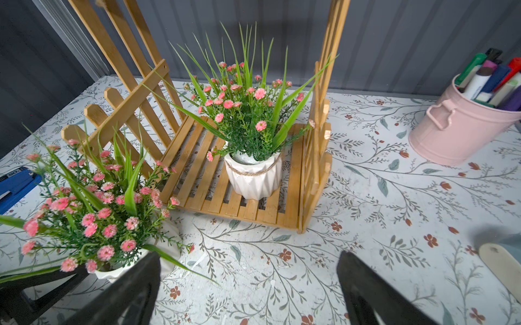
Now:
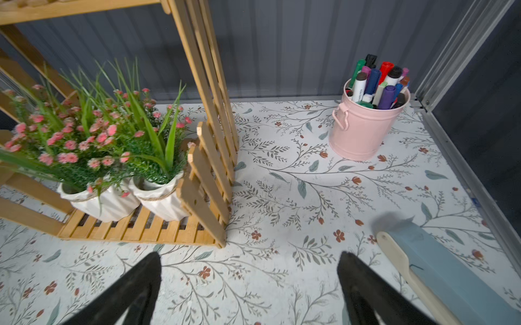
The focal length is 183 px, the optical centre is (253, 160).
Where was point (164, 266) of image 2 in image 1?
[242, 242]
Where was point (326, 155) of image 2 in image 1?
[406, 155]
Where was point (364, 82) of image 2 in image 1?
[487, 78]
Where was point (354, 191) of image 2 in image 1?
[444, 196]
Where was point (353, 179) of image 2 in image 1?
[442, 184]
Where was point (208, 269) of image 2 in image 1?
[289, 252]
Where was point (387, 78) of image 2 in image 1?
[516, 76]
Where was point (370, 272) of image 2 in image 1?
on the gripper
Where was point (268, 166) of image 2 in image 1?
[342, 158]
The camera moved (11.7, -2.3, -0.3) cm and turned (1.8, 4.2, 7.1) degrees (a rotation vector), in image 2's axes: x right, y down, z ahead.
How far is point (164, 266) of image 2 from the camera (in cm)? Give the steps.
Same point in image 1: (242, 242)
Lens distortion: small, but non-square pixels can throw off triangulation
Estimated depth ≈ 28.3 cm
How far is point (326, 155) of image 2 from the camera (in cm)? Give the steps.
Same point in image 1: (406, 155)
Lens distortion: small
With the camera's turn undone = (406, 155) rotated by (-1.8, -4.2, -7.1) degrees = (383, 144)
Shift in x = 383 − 326 = 57 px
Pixels from centre = 383 − 253 = 130 px
Depth = (focal length × move right − pixels from centre × move ahead) / shift = (183 × 11.7 − 130 × (-0.3)) / 57 = (2141.1 − (-39)) / 57 = 2180.1 / 57 = 38.2 cm
